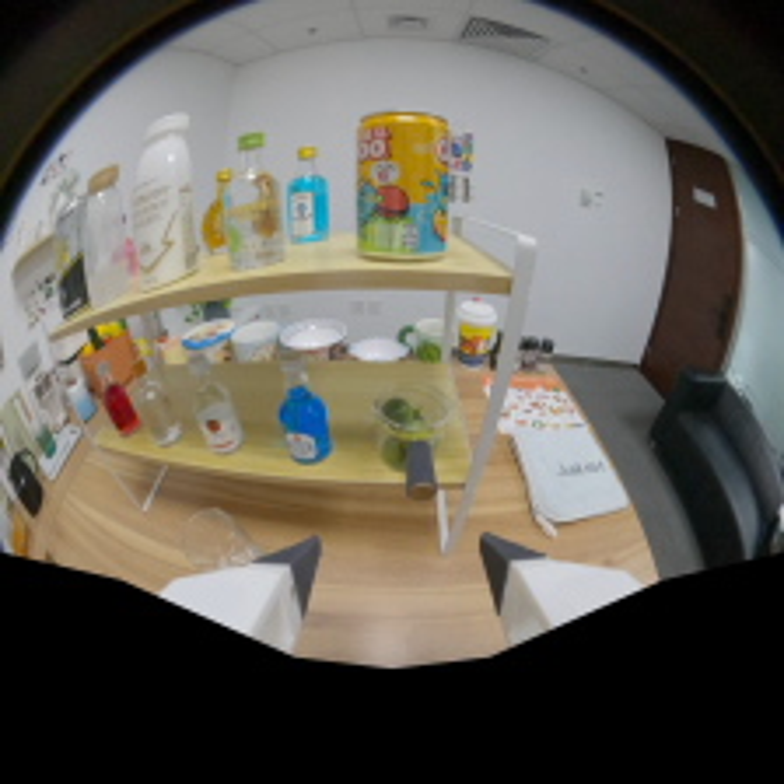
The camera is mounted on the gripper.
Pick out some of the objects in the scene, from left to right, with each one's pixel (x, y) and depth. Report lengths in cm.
- clear glass bottle: [152, 404]; 23.6 cm
- clear glass cup: [211, 540]; 25.0 cm
- clear glass bottle: [215, 411]; 23.4 cm
- clear glass bottle: [215, 218]; 23.1 cm
- clear glass bottle: [253, 232]; 15.3 cm
- blue liquid bottle: [302, 414]; 23.3 cm
- blue liquid bottle: [309, 194]; 21.6 cm
- white bowl: [316, 337]; 67.7 cm
- white bowl: [379, 348]; 69.6 cm
- yellow beverage can: [400, 155]; 12.1 cm
- glass pot with handle: [428, 393]; 26.2 cm

